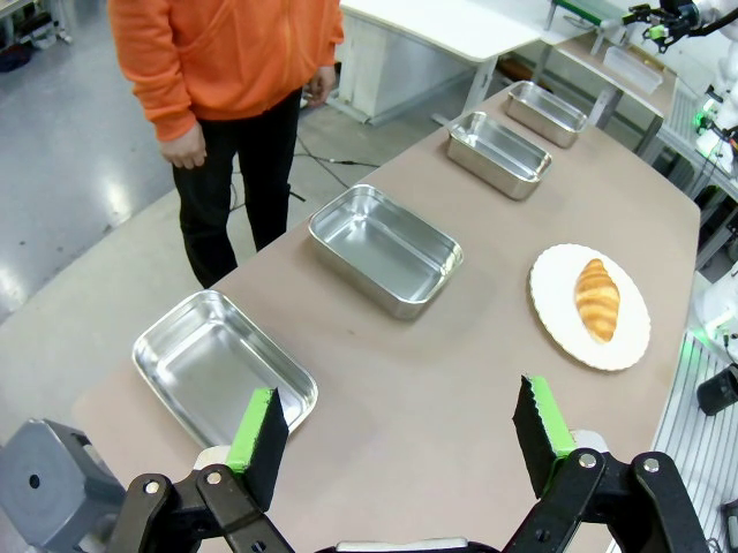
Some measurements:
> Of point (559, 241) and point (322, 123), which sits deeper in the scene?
point (322, 123)
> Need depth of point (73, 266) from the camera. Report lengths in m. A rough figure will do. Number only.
1.5
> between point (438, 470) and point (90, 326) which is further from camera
point (90, 326)
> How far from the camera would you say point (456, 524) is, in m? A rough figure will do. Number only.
0.4
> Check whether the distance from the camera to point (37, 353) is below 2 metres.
yes
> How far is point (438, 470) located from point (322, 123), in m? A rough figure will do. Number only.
2.1
